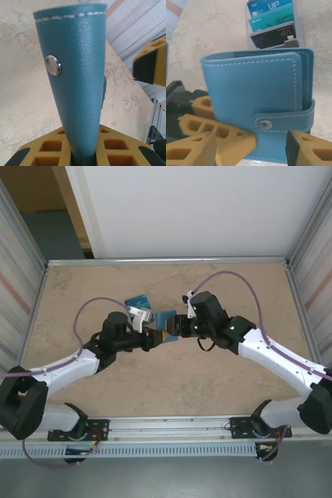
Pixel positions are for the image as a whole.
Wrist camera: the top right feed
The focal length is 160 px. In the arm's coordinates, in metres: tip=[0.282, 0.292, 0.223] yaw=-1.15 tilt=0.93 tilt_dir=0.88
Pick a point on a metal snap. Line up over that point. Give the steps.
Metal snap: at (264, 124)
Going straight down, the gripper lands at: (278, 138)
Gap right in the picture ≈ -0.004 m
Gap up in the picture ≈ 0.010 m
Picture right, in the arm's axes = (cos(yaw), sin(yaw)) = (cos(-1.15), sin(-1.15)) = (0.408, -0.913)
Picture up, in the arm's axes = (-sin(yaw), cos(yaw)) = (0.913, 0.408)
Move = gap right · picture right + gap up · picture up = -0.004 · (0.408, -0.913) + 0.010 · (0.913, 0.408) = (0.007, 0.008) m
New position = tip + move = (0.282, 0.292) + (0.007, 0.008) = (0.289, 0.300) m
Distance to move = √(0.007² + 0.008²) = 0.011 m
Lined up already (within 0.02 m)? 0.011 < 0.02, so yes
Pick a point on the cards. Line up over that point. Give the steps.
Cards: at (271, 17)
Going straight down, the gripper lands at: (278, 138)
Gap right in the picture ≈ -0.046 m
Gap up in the picture ≈ 0.216 m
Picture right, in the arm's axes = (cos(yaw), sin(yaw)) = (cos(-1.15), sin(-1.15)) = (0.408, -0.913)
Picture up, in the arm's axes = (-sin(yaw), cos(yaw)) = (0.913, 0.408)
Move = gap right · picture right + gap up · picture up = -0.046 · (0.408, -0.913) + 0.216 · (0.913, 0.408) = (0.178, 0.130) m
New position = tip + move = (0.282, 0.292) + (0.178, 0.130) = (0.460, 0.422) m
Distance to move = √(0.178² + 0.130²) = 0.220 m
Lined up already (within 0.02 m)? 0.220 ≥ 0.02, so no
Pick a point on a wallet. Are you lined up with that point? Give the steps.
Wallet: at (255, 94)
Going straight down, the gripper lands at: (278, 138)
Gap right in the picture ≈ -0.003 m
Gap up in the picture ≈ 0.029 m
Picture right, in the arm's axes = (cos(yaw), sin(yaw)) = (cos(-1.15), sin(-1.15)) = (0.408, -0.913)
Picture up, in the arm's axes = (-sin(yaw), cos(yaw)) = (0.913, 0.408)
Move = gap right · picture right + gap up · picture up = -0.003 · (0.408, -0.913) + 0.029 · (0.913, 0.408) = (0.025, 0.015) m
New position = tip + move = (0.282, 0.292) + (0.025, 0.015) = (0.307, 0.307) m
Distance to move = √(0.025² + 0.015²) = 0.029 m
Lined up (within 0.02 m)? 0.029 ≥ 0.02, so no
